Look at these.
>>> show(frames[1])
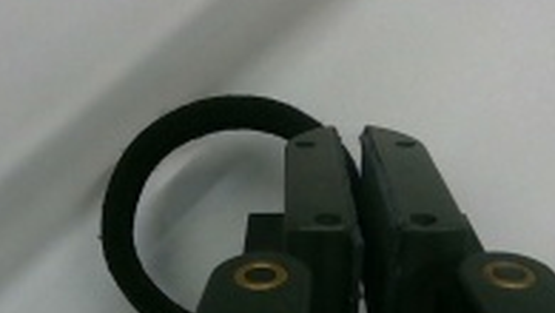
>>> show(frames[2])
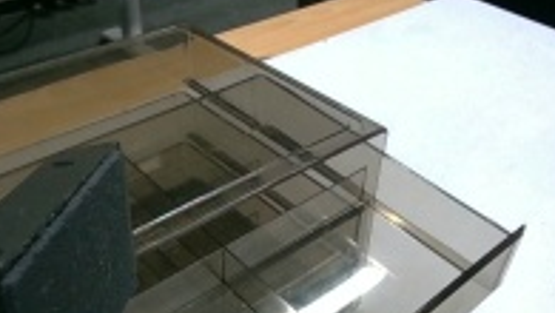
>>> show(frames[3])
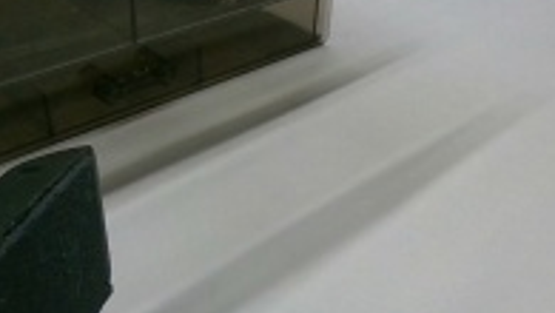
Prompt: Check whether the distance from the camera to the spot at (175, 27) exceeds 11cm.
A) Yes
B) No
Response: A) Yes

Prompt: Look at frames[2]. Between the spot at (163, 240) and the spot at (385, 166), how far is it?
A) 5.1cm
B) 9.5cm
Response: B) 9.5cm

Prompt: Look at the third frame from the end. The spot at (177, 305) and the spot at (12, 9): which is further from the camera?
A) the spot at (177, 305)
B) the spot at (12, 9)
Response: B) the spot at (12, 9)

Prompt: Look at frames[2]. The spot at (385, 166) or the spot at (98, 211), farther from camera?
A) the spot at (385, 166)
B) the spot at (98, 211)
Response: A) the spot at (385, 166)

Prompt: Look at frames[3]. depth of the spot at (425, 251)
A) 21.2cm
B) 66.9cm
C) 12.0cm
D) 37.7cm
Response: A) 21.2cm

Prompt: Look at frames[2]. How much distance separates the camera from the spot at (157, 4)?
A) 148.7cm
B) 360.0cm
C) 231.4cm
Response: C) 231.4cm

